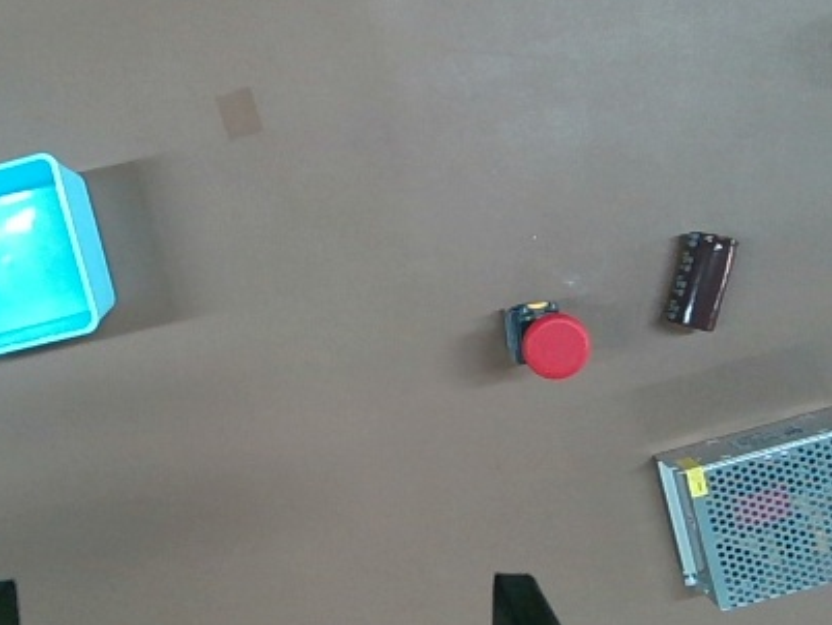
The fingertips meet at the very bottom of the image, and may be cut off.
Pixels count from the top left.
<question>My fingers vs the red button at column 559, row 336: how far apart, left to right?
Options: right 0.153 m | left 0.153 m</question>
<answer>right 0.153 m</answer>
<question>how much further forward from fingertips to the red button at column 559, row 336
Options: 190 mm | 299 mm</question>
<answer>299 mm</answer>
